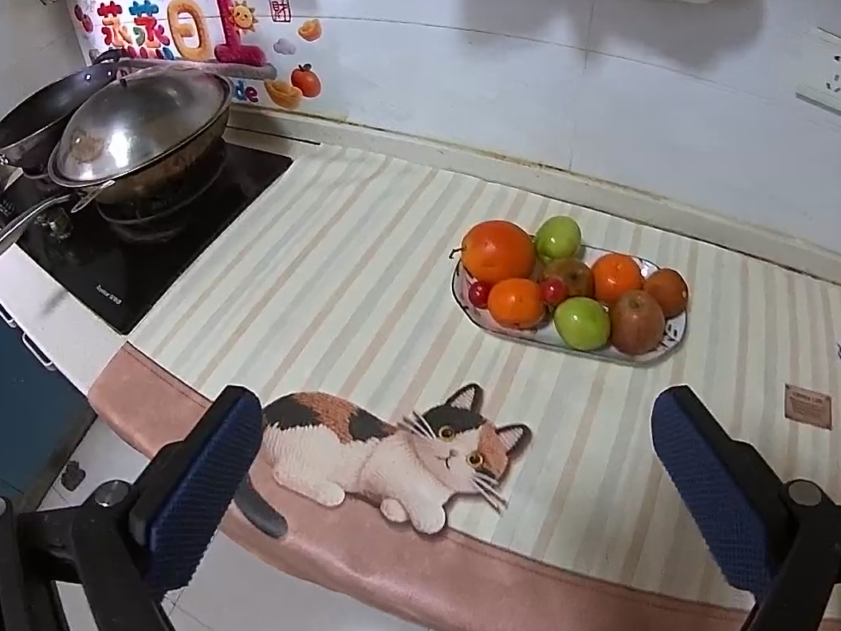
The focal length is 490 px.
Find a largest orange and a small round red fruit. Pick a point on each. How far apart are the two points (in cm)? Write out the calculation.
Largest orange: pixel (497, 251), depth ≈ 53.0 cm
Small round red fruit: pixel (555, 291), depth ≈ 49.0 cm
Offset across the image ≈ 6.9 cm
Depth offset = 53.0 - 49.0 = 4.0 cm
Total distance = √(offset across the image² + depth offset²) = √(6.9² + 4.0²) = 8.0 cm
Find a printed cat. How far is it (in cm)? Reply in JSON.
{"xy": [324, 446], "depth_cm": 44.2}
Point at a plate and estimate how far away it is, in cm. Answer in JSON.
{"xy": [674, 327], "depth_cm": 51.1}
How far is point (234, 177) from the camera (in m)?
0.751
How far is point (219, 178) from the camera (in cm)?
75.1
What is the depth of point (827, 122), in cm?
45.7
